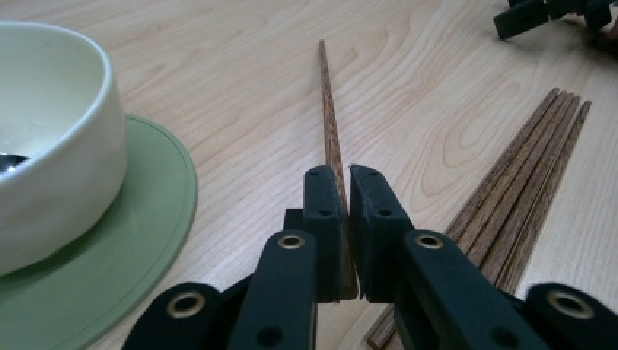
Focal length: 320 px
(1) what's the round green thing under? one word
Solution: Bowl
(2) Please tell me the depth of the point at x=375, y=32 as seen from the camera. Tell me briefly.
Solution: Close to 0.307 m.
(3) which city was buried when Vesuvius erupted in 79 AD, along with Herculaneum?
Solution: Pompeii
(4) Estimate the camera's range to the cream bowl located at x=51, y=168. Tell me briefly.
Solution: Depth: 0.100 m.
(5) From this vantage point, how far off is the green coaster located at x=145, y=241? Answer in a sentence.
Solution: The green coaster located at x=145, y=241 sits about 0.152 m away.
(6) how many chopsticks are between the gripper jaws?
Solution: Just one
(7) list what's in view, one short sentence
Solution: A white bowl on a green mat, some brown chopsticks, black gripper jaws and part of another black object on a wood-grain table.
